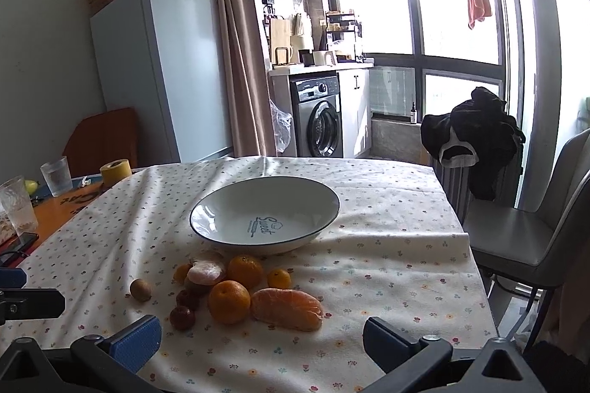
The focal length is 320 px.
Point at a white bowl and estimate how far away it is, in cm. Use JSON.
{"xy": [262, 216], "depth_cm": 47.8}
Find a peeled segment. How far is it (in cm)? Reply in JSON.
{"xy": [295, 309], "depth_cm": 29.2}
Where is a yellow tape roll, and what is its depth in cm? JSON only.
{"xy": [114, 172], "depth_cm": 72.4}
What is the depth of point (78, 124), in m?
1.31
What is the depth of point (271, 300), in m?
0.30
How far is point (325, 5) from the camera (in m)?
2.35
